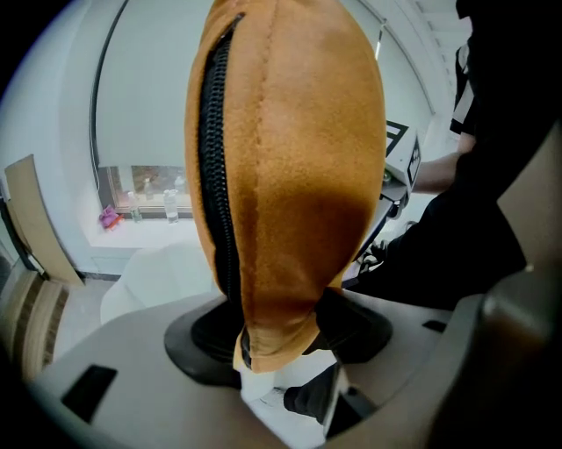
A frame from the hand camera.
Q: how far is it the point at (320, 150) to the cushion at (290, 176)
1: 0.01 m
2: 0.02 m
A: 2: 0.02 m
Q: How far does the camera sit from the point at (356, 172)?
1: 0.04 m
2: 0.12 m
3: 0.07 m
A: 3: 0.07 m
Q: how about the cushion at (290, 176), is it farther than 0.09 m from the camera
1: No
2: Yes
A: 1: No
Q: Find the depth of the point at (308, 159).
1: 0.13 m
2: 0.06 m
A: 2: 0.06 m
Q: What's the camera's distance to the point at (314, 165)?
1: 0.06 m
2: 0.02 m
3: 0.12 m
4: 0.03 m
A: 1: 0.06 m
